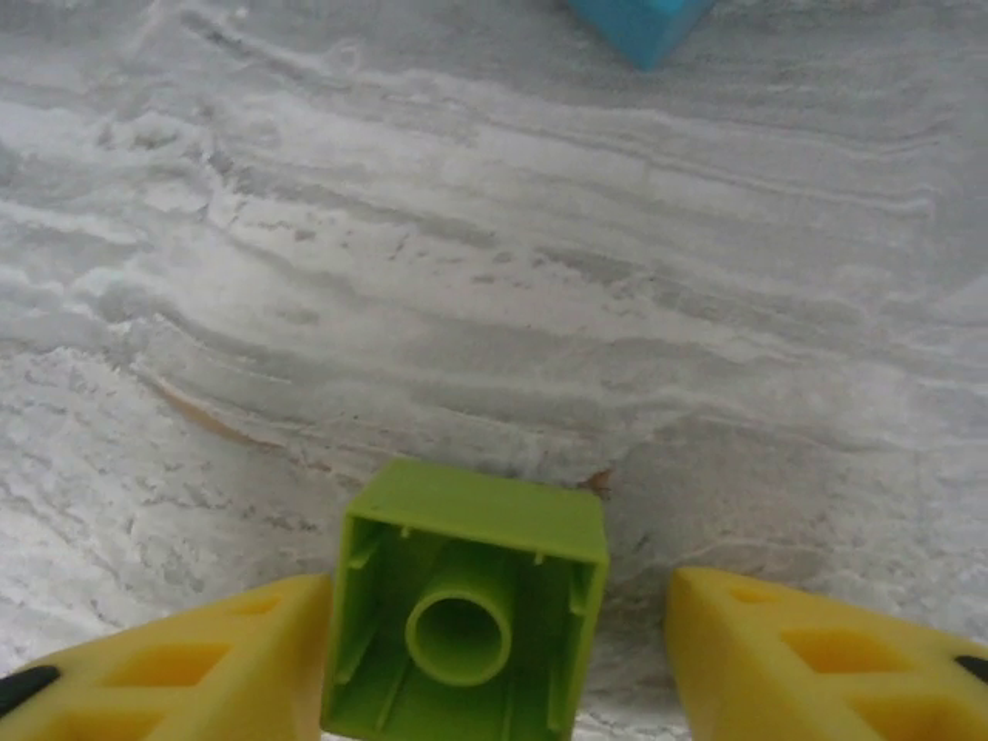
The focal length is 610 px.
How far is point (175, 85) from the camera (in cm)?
8.9
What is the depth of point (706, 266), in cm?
8.4
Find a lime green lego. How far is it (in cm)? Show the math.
Position in the image: (471, 575)
Edges: (335, 591), (592, 634)
Size in pixels = sqrt((592 - 335)^2 + (634 - 591)^2) = 261 px
Real size: about 3.1 cm
Distance from the camera = focal length * real size / size in pixels = 610 * 3.1 / 261 = 7.2 cm
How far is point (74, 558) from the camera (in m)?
0.105
